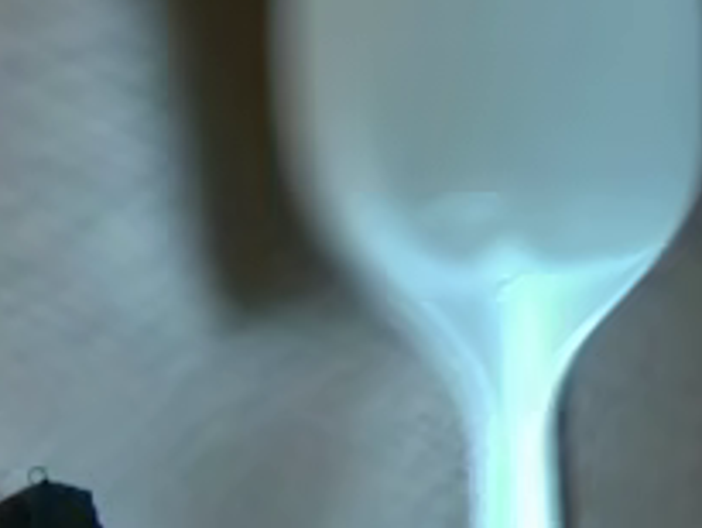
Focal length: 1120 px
Q: What distance is the spot at (59, 450) from the camera at?
A: Approximately 0.131 meters.
Q: How far back from the lens is the spot at (210, 468)?
A: Approximately 0.129 meters.
Q: Compute the depth of the spot at (97, 409) in camera coordinates.
A: Approximately 0.127 meters.
Q: Tell me the distance from the viewpoint to the spot at (556, 190).
A: Approximately 0.103 meters.
Q: From where the camera sits, does the spot at (29, 241) lie nearer than the spot at (39, 519)?
A: No.
Q: What is the Euclidean distance between the spot at (556, 190) and the spot at (59, 450)?
A: Approximately 0.062 meters.
Q: Tell me the distance between the spot at (39, 519) and the spot at (97, 409).
A: Approximately 0.031 meters.
Q: What's the camera's distance to the spot at (583, 149)?
A: Approximately 0.100 meters.
